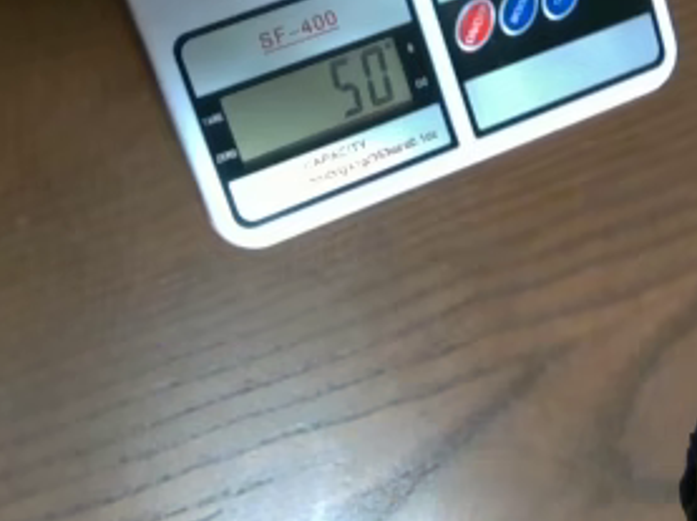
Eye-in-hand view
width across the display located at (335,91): 19 millimetres
